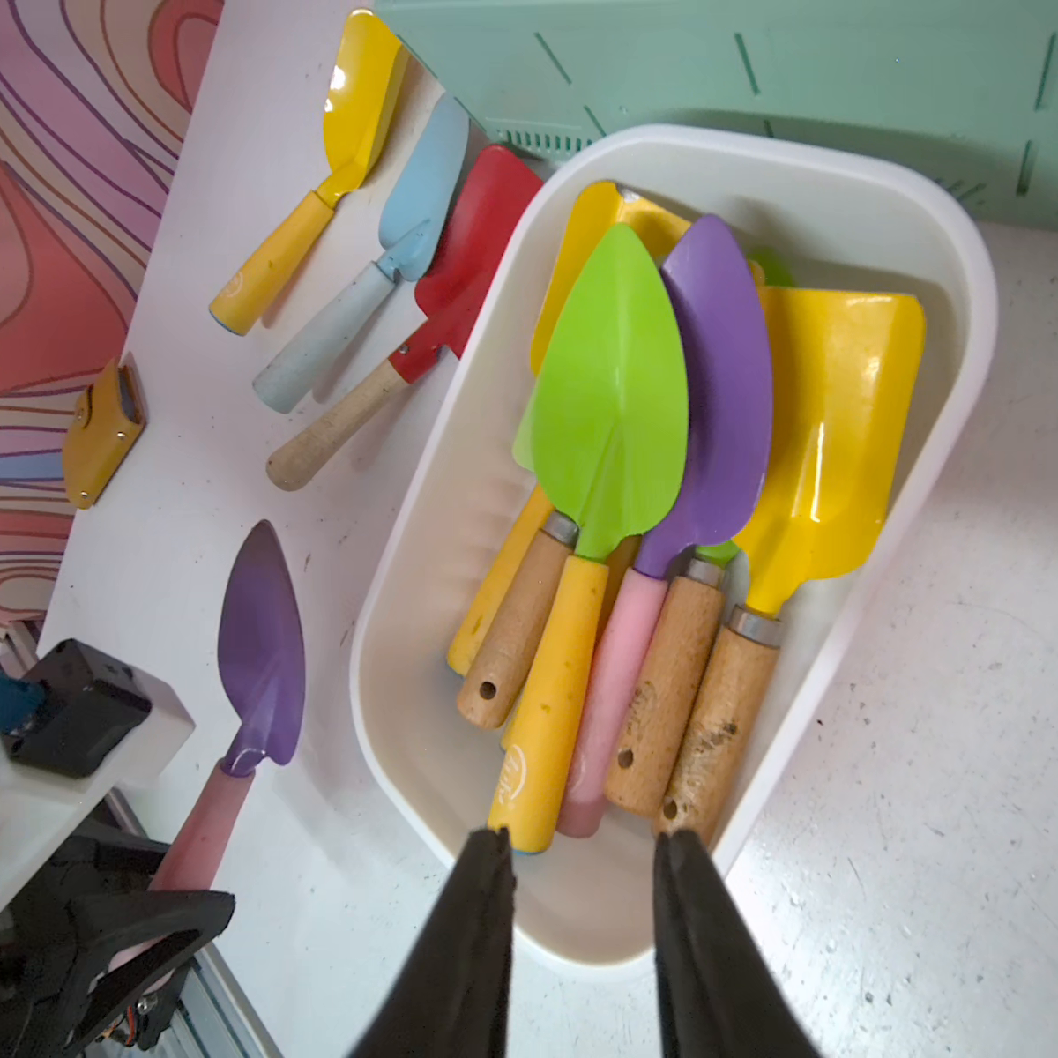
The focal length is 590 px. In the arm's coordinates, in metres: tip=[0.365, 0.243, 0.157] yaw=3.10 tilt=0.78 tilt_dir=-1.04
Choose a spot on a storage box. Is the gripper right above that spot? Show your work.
Storage box: pixel (976, 303)
Going straight down, the gripper lands at: (780, 736)
Gap right in the image ≈ 0.066 m
Gap up in the image ≈ 0.111 m
Image right, in the arm's axes = (cos(yaw), sin(yaw)) = (cos(3.10), sin(3.10)) = (-0.999, 0.042)
Image up, in the arm's axes = (-sin(yaw), cos(yaw)) = (-0.042, -0.999)
Move = gap right * image right + gap up * image up = 0.066 * (-0.999, 0.042) + 0.111 * (-0.042, -0.999) = (-0.071, -0.108) m
New position = tip + move = (0.365, 0.243) + (-0.071, -0.108) = (0.294, 0.135) m
Distance to move = sqrt((-0.071)^2 + (-0.108)^2) = 0.129 m
Lined up (within 0.02 m)? 0.129 >= 0.02, so no
